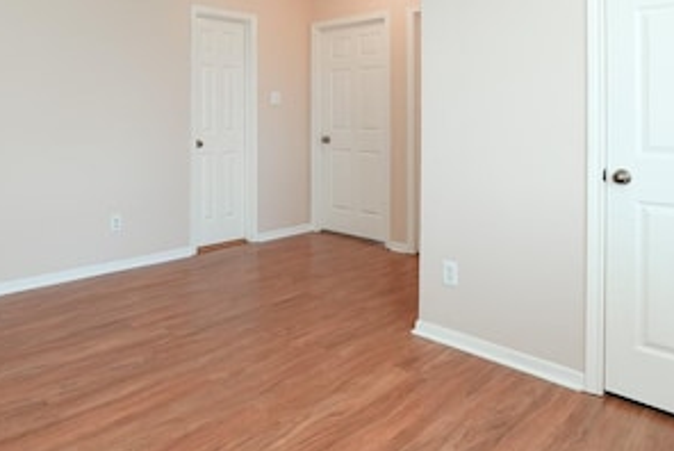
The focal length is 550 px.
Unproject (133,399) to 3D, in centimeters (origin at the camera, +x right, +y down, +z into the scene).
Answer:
(-92, 74, 249)

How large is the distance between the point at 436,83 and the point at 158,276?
2504 mm

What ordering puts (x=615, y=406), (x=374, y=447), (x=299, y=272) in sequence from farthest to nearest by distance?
(x=299, y=272) > (x=615, y=406) > (x=374, y=447)

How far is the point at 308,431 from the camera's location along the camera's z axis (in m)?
2.38

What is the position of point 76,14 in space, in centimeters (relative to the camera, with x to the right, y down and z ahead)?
(-196, -157, 367)

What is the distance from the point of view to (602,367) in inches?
112

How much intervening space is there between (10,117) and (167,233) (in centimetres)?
162

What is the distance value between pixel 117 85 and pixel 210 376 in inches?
97.7

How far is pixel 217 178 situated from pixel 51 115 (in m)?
1.70

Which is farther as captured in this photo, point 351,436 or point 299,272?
point 299,272

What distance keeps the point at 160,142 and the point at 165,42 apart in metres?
0.85

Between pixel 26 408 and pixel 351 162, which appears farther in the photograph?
pixel 351 162

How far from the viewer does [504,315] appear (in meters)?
3.09

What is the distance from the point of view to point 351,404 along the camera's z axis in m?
2.61

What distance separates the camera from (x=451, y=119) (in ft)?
10.1

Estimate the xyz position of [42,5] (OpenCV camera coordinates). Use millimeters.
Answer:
(-2120, -1564, 3465)

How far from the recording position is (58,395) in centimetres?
247

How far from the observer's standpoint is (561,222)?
2842 millimetres

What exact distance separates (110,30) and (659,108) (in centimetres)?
352

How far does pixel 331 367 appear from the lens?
115 inches

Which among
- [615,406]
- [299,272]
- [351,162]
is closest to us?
[615,406]

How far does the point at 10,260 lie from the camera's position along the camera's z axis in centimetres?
362
